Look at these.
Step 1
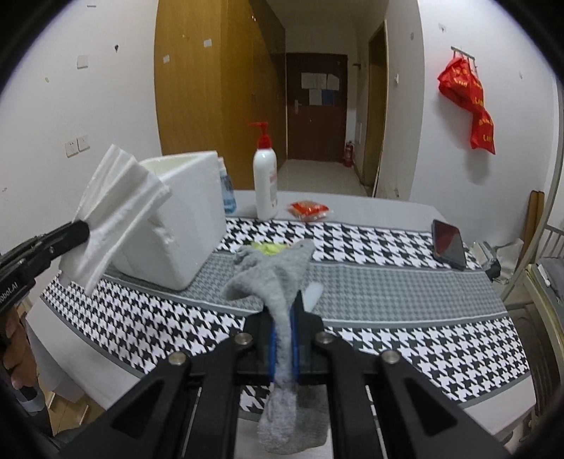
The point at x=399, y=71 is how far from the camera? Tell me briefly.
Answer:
109.7 cm.
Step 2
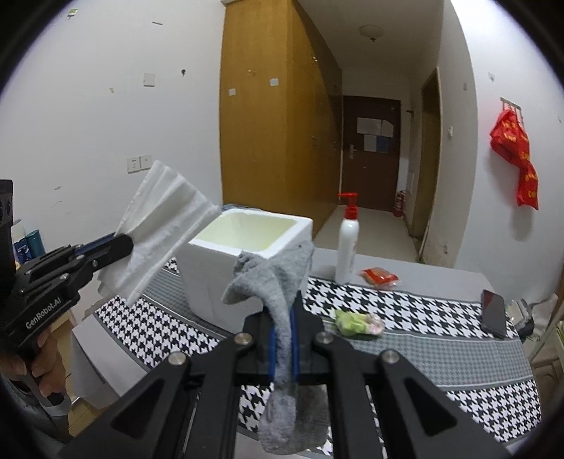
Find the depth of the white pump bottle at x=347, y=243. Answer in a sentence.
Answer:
It's roughly 42.5 cm from the lens.
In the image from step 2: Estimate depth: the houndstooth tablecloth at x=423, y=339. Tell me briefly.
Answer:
Somewhere near 29.7 cm.
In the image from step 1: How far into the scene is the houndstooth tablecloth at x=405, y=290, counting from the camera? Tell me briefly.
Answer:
28.1 cm from the camera.
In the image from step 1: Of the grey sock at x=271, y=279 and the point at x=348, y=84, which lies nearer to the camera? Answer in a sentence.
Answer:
It's the grey sock at x=271, y=279.
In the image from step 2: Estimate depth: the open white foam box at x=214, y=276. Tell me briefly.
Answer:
About 29.1 cm from the camera.
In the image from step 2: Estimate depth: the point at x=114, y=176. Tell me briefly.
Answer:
85.6 cm or so.
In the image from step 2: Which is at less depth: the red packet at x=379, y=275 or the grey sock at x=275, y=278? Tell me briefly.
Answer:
Closer: the grey sock
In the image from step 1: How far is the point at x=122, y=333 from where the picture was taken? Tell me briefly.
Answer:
Estimated at 21.7 cm.
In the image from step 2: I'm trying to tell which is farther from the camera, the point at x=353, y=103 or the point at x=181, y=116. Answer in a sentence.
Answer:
The point at x=353, y=103 is the farther one.
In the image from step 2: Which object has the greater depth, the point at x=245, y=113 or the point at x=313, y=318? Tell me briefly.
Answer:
The point at x=245, y=113, I'd say.
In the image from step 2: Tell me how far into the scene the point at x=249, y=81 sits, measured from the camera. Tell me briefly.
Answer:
Looks like 128.5 cm.
